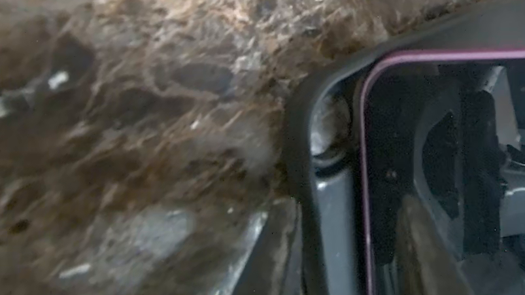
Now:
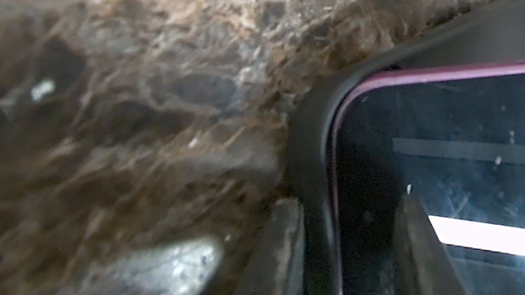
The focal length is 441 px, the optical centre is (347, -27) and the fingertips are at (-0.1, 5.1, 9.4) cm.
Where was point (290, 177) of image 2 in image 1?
[286, 158]
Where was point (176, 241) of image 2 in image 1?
[182, 212]
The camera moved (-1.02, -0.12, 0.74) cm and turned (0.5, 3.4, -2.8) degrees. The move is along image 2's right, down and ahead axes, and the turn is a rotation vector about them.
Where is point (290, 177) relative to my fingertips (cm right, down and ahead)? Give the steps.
In image 1: (286, 158)
Lens distortion: small
Corrected for the turn = (286, 158) rotated by (-0.5, -3.4, 2.8) degrees = (250, 161)
Shift in x = 250 − 290 = -40 px
Pixels from centre = 250 − 347 = -97 px
Depth = (focal length × move right − pixels from centre × move ahead) ÷ shift = (441 × (-1.02) − (-97) × 0.74) ÷ (-40) = (-449.82 − (-71.78)) ÷ (-40) = -378.04 ÷ (-40) = 9.5 cm
Right of the camera ≈ -1.2 cm
Down from the camera ≈ 4.1 cm
From the fingertips = (right, down, depth) − fingertips = (-1.2, 4.1, 9.5) − (-0.1, 5.1, 9.4) = (-1.1, -1.0, 0.1) cm
Between the fingers? yes
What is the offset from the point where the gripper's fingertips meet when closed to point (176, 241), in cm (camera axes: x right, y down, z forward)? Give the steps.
In image 1: (182, 212)
Lens distortion: small
Corrected for the turn = (182, 212) rotated by (-0.5, -3.4, 2.8) degrees = (139, 214)
Shift in x = 139 − 176 = -37 px
Pixels from centre = 139 − 347 = -208 px
Depth = (focal length × move right − pixels from centre × move ahead) ÷ shift = (441 × (-1.02) − (-208) × 0.74) ÷ (-37) = (-449.82 − (-153.92)) ÷ (-37) = -295.9 ÷ (-37) = 8.0 cm
Right of the camera ≈ -3.1 cm
Down from the camera ≈ 4.5 cm
From the fingertips = (right, down, depth) − fingertips = (-3.1, 4.5, 8.0) − (-0.1, 5.1, 9.4) = (-3.0, -0.6, -1.4) cm
Between the fingers? maybe
